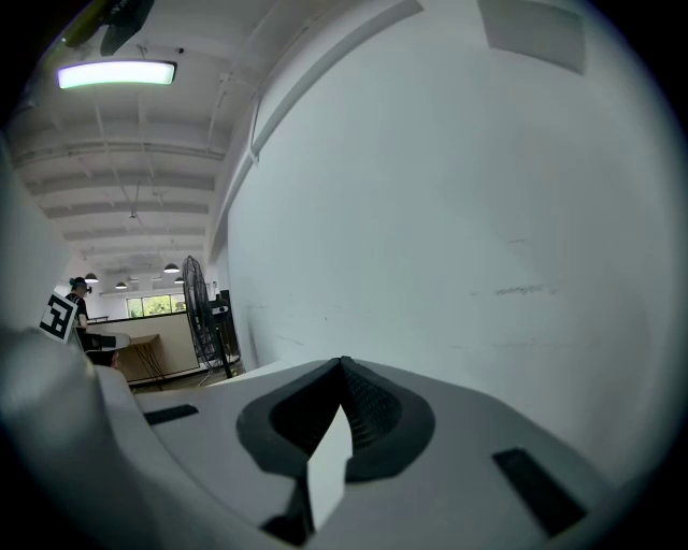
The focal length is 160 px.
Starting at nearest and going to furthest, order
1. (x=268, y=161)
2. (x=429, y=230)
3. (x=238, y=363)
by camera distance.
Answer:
1. (x=429, y=230)
2. (x=268, y=161)
3. (x=238, y=363)

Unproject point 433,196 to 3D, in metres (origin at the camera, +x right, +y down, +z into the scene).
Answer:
(0.171, -0.156, 0.266)

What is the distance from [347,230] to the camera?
41.4 centimetres

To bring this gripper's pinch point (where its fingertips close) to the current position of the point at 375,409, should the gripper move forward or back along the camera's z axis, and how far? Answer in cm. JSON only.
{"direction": "back", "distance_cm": 3.7}

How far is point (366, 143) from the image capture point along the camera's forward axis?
35.2 centimetres

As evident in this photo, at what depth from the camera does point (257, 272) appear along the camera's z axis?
0.869 m

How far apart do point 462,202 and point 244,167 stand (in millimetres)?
1424

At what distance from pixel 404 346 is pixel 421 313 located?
0.086m

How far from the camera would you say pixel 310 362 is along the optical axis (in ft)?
1.839

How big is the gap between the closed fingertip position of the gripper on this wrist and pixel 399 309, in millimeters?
258

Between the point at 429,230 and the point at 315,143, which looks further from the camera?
the point at 315,143

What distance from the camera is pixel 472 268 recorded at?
0.768ft

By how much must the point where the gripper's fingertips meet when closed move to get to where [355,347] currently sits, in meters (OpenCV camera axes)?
(0.038, 0.134, 0.310)

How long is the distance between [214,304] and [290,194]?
83.0 centimetres

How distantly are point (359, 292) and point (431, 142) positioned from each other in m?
0.374

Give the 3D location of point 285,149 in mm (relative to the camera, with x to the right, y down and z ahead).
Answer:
(-279, -615, 633)

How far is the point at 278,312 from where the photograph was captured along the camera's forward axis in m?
0.708

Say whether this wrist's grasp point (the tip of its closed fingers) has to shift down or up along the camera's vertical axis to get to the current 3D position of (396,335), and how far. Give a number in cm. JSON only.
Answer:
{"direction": "down", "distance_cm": 7.4}

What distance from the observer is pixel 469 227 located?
232mm

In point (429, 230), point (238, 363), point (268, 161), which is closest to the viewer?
point (429, 230)

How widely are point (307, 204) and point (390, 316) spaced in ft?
1.455

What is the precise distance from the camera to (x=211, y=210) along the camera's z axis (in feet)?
9.628

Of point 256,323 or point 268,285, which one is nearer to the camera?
point 268,285

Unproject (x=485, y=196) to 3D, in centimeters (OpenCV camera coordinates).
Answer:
(23.9, -13.9, 20.5)

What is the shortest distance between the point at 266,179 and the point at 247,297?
76.8 cm

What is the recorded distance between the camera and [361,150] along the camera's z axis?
1.191 ft

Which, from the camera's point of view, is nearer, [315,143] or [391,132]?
[391,132]
